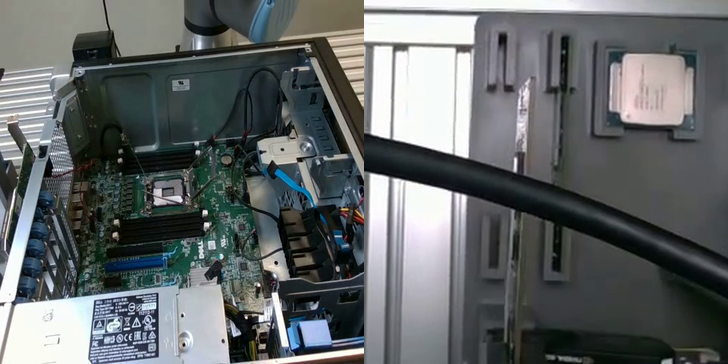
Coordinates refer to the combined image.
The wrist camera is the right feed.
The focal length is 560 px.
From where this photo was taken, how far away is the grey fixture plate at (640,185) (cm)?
34.9 cm
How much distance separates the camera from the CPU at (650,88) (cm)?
33.6 cm
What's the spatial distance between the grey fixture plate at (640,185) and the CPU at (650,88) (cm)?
5.8 cm
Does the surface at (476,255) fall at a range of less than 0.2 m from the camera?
nope
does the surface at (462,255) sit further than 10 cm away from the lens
yep
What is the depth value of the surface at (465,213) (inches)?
13.6 in
